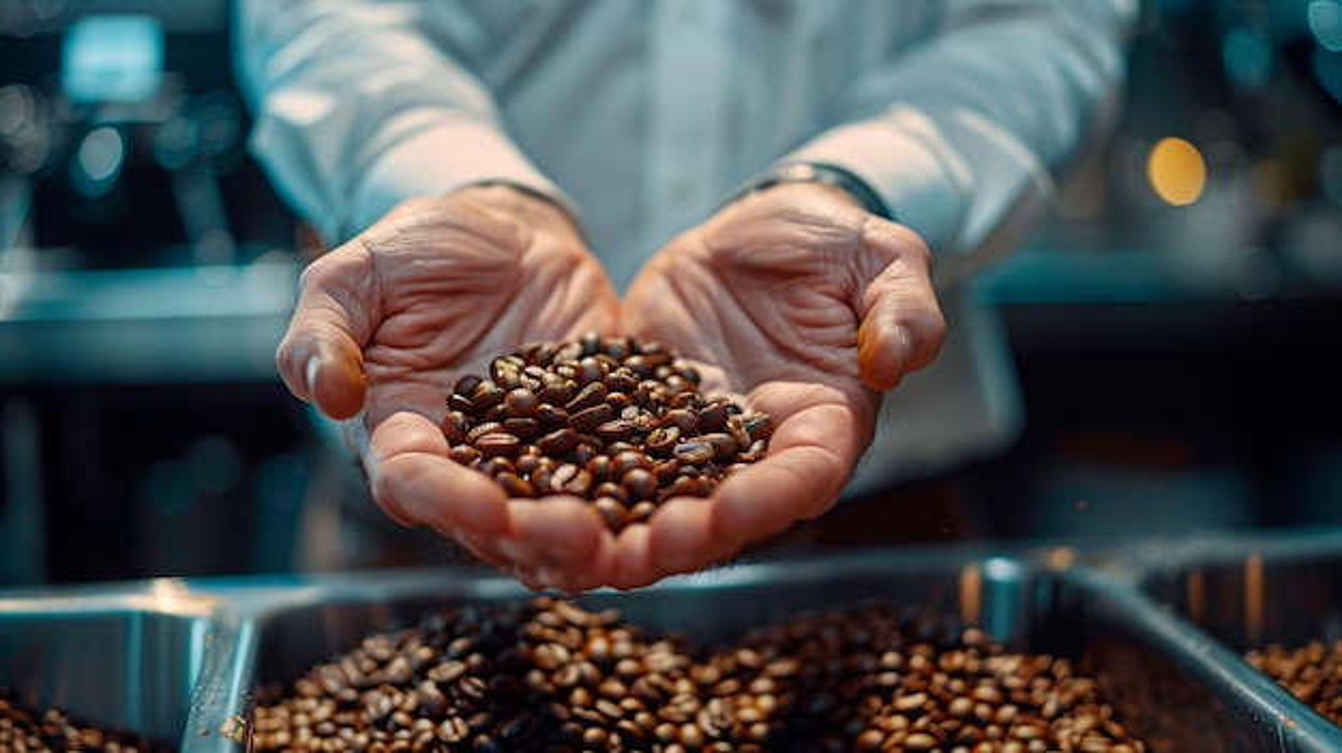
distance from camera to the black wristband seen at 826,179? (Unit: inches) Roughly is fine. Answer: 29in
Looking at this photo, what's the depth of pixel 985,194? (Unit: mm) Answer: 834mm
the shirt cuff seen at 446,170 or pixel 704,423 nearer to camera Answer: Pixel 704,423
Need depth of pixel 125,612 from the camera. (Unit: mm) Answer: 716mm
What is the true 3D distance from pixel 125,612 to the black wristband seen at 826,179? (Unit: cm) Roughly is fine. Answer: 29cm
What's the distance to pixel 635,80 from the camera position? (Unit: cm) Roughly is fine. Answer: 91cm
